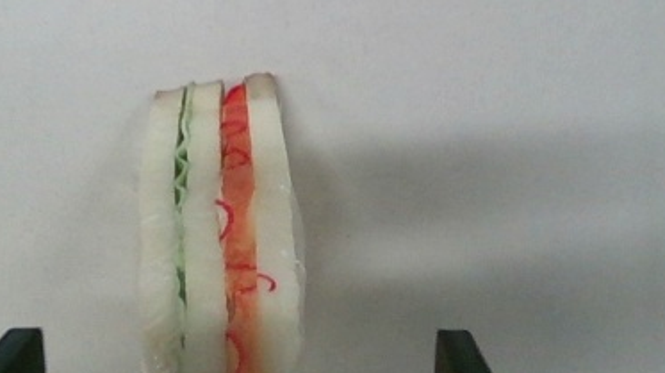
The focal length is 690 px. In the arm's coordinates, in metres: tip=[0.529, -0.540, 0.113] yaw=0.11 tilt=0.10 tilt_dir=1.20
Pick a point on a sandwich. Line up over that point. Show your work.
Sandwich: at (223, 291)
Spot straight below the gripper: (249, 290)
Gap right in the image ≈ -0.008 m
Gap up in the image ≈ -0.001 m
Image right, in the arm's axes = (cos(yaw), sin(yaw)) = (cos(0.11), sin(0.11)) = (0.994, 0.110)
Image up, in the arm's axes = (-sin(yaw), cos(yaw)) = (-0.110, 0.994)
Move = gap right × image right + gap up × image up = -0.008 × (0.994, 0.110) + (-0.001) × (-0.110, 0.994) = (-0.008, -0.002) m
Goal = tip + move = (0.529, -0.540) + (-0.008, -0.002) = (0.521, -0.542) m
Length of the move = √((-0.008)² + (-0.002)²) = 0.008 m
Already lined up (within 0.02 m)? 0.008 < 0.02, so yes
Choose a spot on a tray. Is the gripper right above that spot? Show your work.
Tray: at (525, 41)
Spot straight below the gripper: (249, 290)
Gap right in the image ≈ 0.108 m
Gap up in the image ≈ 0.074 m
Image right, in the arm's axes = (cos(yaw), sin(yaw)) = (cos(0.11), sin(0.11)) = (0.994, 0.110)
Image up, in the arm's axes = (-sin(yaw), cos(yaw)) = (-0.110, 0.994)
Move = gap right × image right + gap up × image up = 0.108 × (0.994, 0.110) + 0.074 × (-0.110, 0.994) = (0.099, 0.085) m
Goal = tip + move = (0.529, -0.540) + (0.099, 0.085) = (0.628, -0.455) m
Length of the move = √(0.099² + 0.085²) = 0.130 m
Lined up (within 0.02 m)? 0.130 ≥ 0.02, so no
